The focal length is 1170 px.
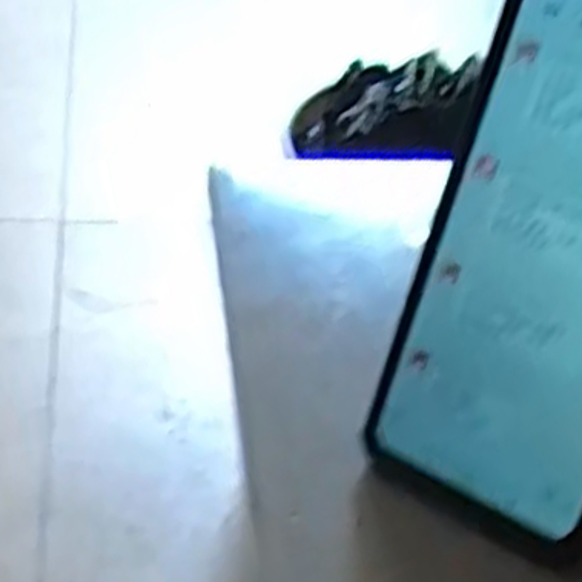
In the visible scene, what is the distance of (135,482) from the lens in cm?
114.8

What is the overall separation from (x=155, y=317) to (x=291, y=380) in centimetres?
95.0

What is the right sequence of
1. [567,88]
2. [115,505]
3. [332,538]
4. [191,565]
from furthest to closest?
[115,505]
[191,565]
[332,538]
[567,88]

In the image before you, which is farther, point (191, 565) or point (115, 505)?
point (115, 505)

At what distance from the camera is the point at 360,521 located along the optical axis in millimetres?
371

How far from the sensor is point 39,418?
1227 millimetres

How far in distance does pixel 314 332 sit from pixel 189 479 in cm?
74.9

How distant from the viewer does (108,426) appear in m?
1.207

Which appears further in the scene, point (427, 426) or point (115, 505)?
point (115, 505)

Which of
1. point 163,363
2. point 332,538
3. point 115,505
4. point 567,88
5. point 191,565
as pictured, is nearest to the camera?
point 567,88

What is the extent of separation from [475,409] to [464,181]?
0.227 ft

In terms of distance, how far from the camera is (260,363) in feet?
1.376

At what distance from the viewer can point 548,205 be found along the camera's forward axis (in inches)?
13.20

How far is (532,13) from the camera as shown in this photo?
0.325 meters

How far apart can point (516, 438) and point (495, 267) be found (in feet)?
0.171

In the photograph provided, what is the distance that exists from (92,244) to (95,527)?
18.08 inches

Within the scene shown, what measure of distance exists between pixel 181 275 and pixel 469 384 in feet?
3.444

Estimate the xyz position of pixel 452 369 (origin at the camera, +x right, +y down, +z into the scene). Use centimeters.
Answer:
(5.0, 2.4, 35.9)

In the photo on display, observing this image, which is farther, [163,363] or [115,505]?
[163,363]

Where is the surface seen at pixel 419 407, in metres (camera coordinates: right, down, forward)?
(0.041, 0.037, 0.367)

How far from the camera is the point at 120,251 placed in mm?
1422

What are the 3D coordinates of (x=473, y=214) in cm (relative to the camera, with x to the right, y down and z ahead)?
(5.4, -2.2, 34.6)

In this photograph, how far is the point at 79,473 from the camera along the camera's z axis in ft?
3.810
